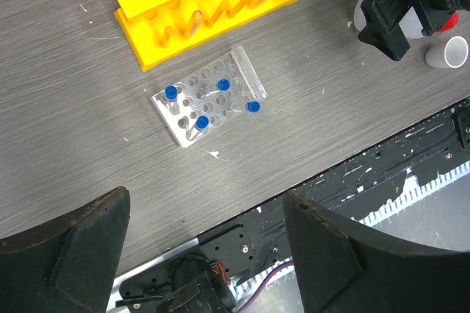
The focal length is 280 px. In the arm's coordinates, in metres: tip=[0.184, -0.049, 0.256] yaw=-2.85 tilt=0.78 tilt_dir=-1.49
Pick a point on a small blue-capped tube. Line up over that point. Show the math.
Small blue-capped tube: pixel (201, 123)
Going straight down, the gripper lands at: (172, 151)
Error right in the image ≈ 0.027 m
Error up in the image ≈ 0.037 m
Image right, in the arm's axes = (cos(yaw), sin(yaw)) = (cos(-2.85), sin(-2.85)) = (-0.958, -0.287)
Image up, in the arm's axes = (-sin(yaw), cos(yaw)) = (0.287, -0.958)
Move = error right × image right + error up × image up = 0.027 × (-0.958, -0.287) + 0.037 × (0.287, -0.958) = (-0.015, -0.043) m
New position = tip + move = (0.184, -0.049) + (-0.015, -0.043) = (0.169, -0.092) m
Distance to move = √((-0.015)² + (-0.043)²) = 0.046 m
Already lined up (within 0.02 m)? 0.046 ≥ 0.02, so no
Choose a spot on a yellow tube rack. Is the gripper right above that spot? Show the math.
Yellow tube rack: pixel (170, 19)
Going straight down, the gripper lands at: (172, 151)
Error right in the image ≈ -0.002 m
Error up in the image ≈ 0.165 m
Image right, in the arm's axes = (cos(yaw), sin(yaw)) = (cos(-2.85), sin(-2.85)) = (-0.958, -0.287)
Image up, in the arm's axes = (-sin(yaw), cos(yaw)) = (0.287, -0.958)
Move = error right × image right + error up × image up = -0.002 × (-0.958, -0.287) + 0.165 × (0.287, -0.958) = (0.049, -0.157) m
New position = tip + move = (0.184, -0.049) + (0.049, -0.157) = (0.233, -0.206) m
Distance to move = √(0.049² + (-0.157)²) = 0.164 m
Lined up (within 0.02 m)? 0.164 ≥ 0.02, so no
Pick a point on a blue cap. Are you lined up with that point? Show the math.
Blue cap: pixel (222, 85)
Going straight down, the gripper lands at: (172, 151)
Error right in the image ≈ 0.051 m
Error up in the image ≈ 0.079 m
Image right, in the arm's axes = (cos(yaw), sin(yaw)) = (cos(-2.85), sin(-2.85)) = (-0.958, -0.287)
Image up, in the arm's axes = (-sin(yaw), cos(yaw)) = (0.287, -0.958)
Move = error right × image right + error up × image up = 0.051 × (-0.958, -0.287) + 0.079 × (0.287, -0.958) = (-0.026, -0.090) m
New position = tip + move = (0.184, -0.049) + (-0.026, -0.090) = (0.158, -0.139) m
Distance to move = √((-0.026)² + (-0.090)²) = 0.094 m
Lined up (within 0.02 m)? 0.094 ≥ 0.02, so no
